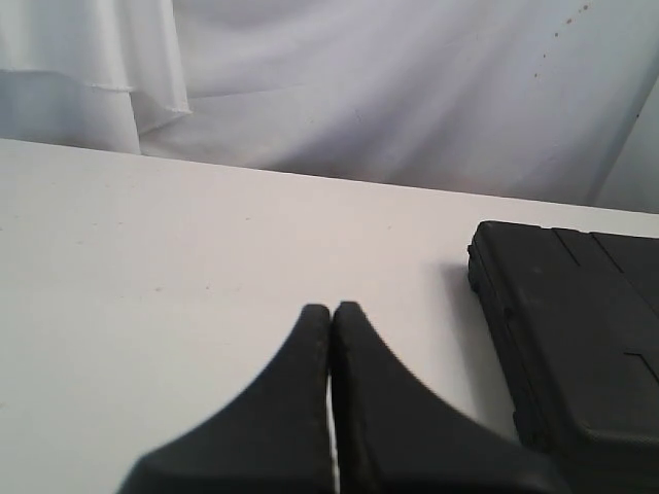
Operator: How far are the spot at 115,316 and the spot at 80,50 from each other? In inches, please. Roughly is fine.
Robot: I get 17 inches.
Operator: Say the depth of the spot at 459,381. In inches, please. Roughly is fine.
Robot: The depth is 15 inches.
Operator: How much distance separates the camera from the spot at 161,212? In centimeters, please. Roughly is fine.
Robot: It's roughly 56 centimeters from the lens.
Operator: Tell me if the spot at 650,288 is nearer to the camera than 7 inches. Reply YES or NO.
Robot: NO
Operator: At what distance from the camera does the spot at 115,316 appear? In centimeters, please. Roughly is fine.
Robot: Looks like 41 centimeters.
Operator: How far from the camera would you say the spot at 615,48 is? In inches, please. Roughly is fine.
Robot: I'd say 30 inches.
